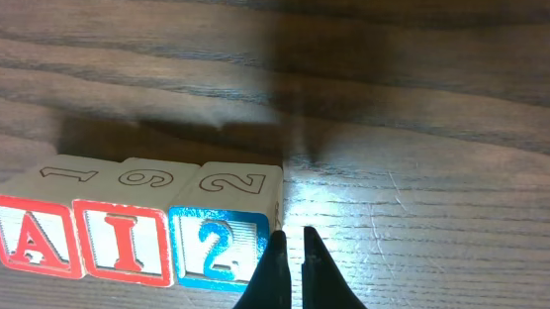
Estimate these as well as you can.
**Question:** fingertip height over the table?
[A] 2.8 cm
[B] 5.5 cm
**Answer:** A

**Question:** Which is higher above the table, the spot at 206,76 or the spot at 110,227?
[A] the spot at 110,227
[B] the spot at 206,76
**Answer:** A

